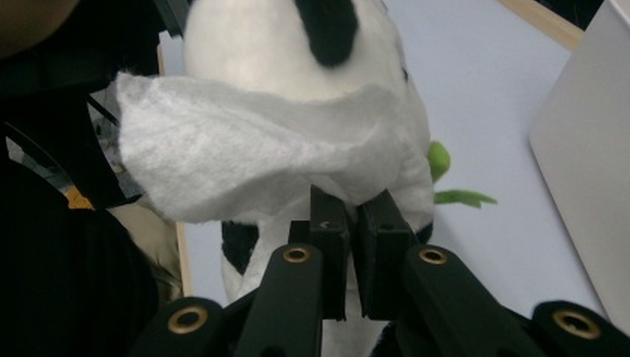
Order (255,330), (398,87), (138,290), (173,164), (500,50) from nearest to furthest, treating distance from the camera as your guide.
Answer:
(255,330) → (173,164) → (398,87) → (138,290) → (500,50)

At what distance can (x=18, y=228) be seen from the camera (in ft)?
1.016

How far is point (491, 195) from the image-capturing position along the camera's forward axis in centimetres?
30.6

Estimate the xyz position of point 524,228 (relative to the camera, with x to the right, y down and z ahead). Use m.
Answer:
(0.183, 0.044, 0.285)

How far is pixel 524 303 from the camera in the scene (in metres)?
0.250

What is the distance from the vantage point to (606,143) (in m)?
0.226

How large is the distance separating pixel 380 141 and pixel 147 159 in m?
0.058

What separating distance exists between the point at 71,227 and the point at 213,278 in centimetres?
20.1

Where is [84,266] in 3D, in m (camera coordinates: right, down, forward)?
(-0.244, 0.093, 0.341)

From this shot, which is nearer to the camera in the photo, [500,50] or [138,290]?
[138,290]

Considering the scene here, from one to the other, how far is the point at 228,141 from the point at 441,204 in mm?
270

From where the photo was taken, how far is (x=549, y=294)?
0.828 feet

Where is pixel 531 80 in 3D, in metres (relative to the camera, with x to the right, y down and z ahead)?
(0.260, -0.118, 0.389)

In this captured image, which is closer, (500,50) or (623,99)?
(623,99)

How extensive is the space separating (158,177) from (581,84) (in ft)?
1.002

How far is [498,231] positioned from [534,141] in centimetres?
10.4

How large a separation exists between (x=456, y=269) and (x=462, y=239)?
0.245 meters

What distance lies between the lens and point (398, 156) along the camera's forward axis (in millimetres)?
95

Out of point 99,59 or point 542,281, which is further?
point 99,59

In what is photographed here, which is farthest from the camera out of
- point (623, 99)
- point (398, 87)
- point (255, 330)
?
point (623, 99)

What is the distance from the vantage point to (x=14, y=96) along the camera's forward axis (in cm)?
39.2

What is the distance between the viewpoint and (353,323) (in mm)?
87

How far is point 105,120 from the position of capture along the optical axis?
1383 millimetres
